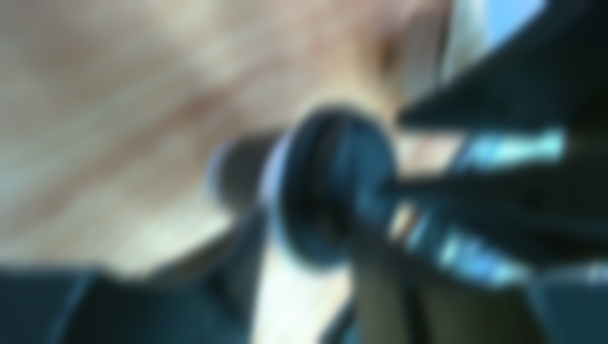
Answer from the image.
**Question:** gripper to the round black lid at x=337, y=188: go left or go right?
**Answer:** right

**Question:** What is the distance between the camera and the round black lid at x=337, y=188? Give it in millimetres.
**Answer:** roughly 143 mm

